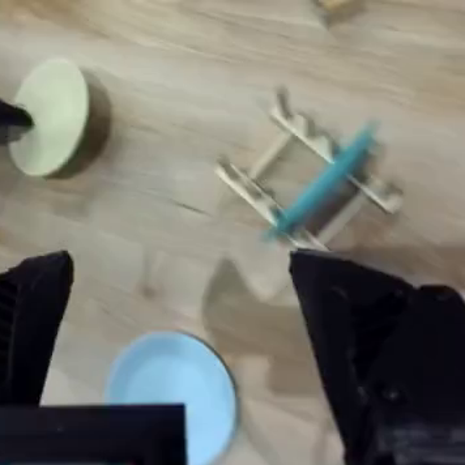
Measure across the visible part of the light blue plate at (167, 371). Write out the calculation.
Real size ≈ 11.3 cm
Edges: (127, 348), (232, 435)
Apparent size = √((232 − 127)² + (435 − 348)²) = 136 px
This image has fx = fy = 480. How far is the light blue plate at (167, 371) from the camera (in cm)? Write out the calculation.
Distance = focal length × real size / apparent size = 480 × 11.3 / 136 = 39.9 cm
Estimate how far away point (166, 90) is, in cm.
45.0
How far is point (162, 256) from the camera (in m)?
0.43
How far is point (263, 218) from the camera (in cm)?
41.1
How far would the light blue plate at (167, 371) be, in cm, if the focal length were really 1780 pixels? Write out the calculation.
Distance = focal length × real size / apparent size = 1780 × 11.3 / 136 = 147.9 cm
